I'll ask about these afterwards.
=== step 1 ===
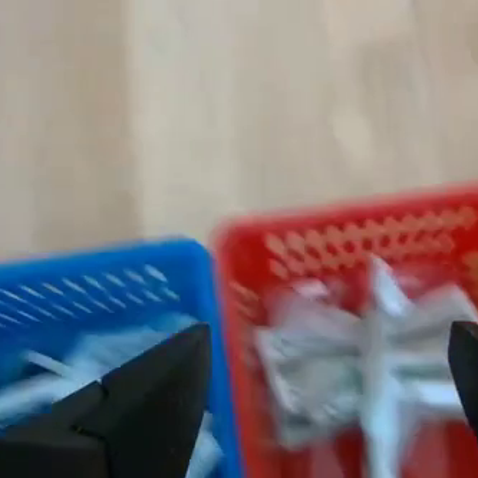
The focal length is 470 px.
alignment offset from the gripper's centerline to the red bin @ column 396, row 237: right 0.03m, up 0.00m
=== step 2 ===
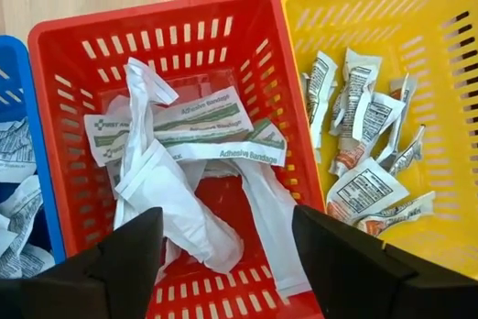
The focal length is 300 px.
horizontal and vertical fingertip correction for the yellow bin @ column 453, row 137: right 0.14m, up 0.01m
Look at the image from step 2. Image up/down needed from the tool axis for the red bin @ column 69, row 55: up
